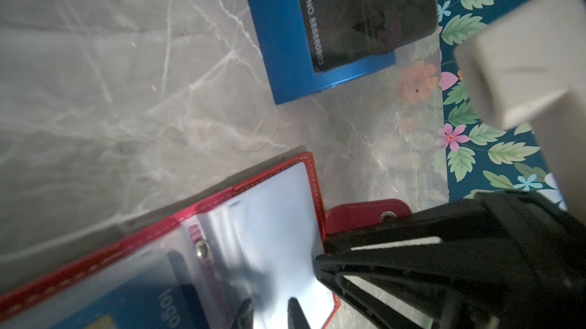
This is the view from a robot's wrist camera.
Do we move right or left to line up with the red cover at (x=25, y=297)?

Left!

